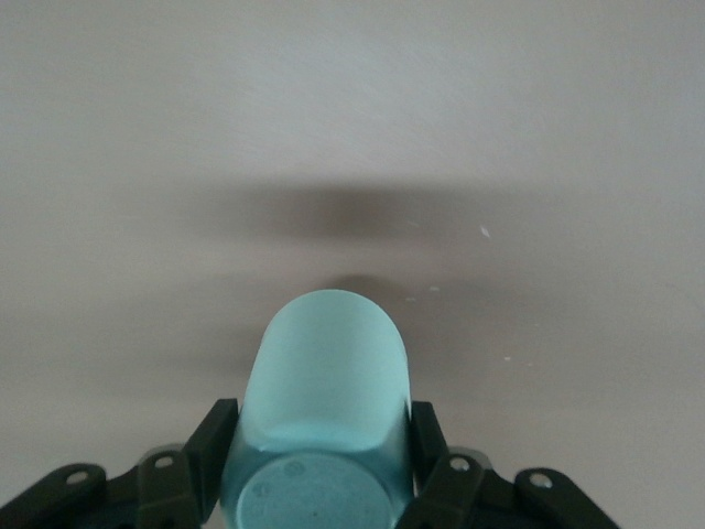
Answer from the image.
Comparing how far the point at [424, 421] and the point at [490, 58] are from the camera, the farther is the point at [490, 58].
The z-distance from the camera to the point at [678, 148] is 9 inches.
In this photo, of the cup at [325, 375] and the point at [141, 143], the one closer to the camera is the cup at [325, 375].
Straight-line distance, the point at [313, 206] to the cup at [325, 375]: 5 inches.
